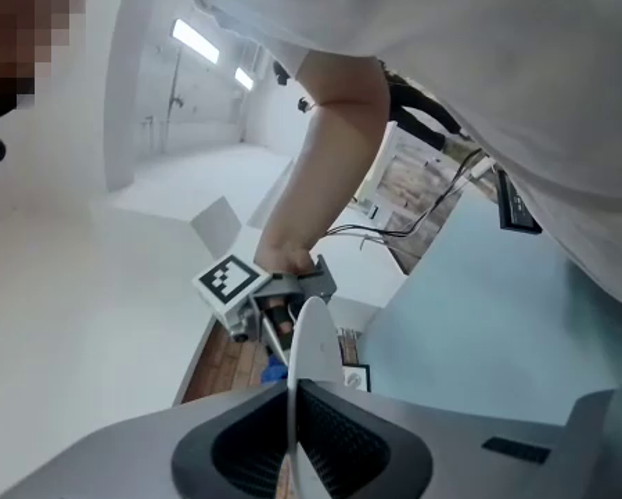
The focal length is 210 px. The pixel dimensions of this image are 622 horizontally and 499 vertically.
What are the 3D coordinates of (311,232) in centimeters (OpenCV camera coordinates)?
(0.0, -2.2, 26.8)

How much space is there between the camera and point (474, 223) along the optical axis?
1.780 ft

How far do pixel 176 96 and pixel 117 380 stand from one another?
129.27 inches

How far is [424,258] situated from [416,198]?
5.297 feet

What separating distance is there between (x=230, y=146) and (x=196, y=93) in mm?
1416

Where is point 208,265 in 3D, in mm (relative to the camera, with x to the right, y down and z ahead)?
(-430, 60, 815)

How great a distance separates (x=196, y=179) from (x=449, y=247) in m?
2.045

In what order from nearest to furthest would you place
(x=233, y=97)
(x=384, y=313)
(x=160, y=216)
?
(x=160, y=216)
(x=384, y=313)
(x=233, y=97)

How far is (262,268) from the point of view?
0.783ft

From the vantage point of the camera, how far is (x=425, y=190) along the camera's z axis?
1.963m

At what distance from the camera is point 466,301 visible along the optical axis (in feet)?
1.611

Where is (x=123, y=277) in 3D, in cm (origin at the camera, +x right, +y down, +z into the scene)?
(-72.7, 9.0, 63.1)

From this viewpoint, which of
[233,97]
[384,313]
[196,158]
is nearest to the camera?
[384,313]

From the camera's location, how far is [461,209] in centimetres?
60.8

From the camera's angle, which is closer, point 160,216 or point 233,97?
point 160,216

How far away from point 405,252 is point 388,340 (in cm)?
125.3

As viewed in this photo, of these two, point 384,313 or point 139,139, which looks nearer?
point 384,313

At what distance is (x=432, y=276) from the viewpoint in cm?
65.1

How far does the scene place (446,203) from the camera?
1.631 m

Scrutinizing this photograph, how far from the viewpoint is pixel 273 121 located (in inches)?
185.77

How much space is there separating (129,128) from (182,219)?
642mm

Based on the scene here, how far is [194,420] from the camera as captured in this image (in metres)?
0.053

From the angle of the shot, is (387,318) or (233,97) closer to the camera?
(387,318)
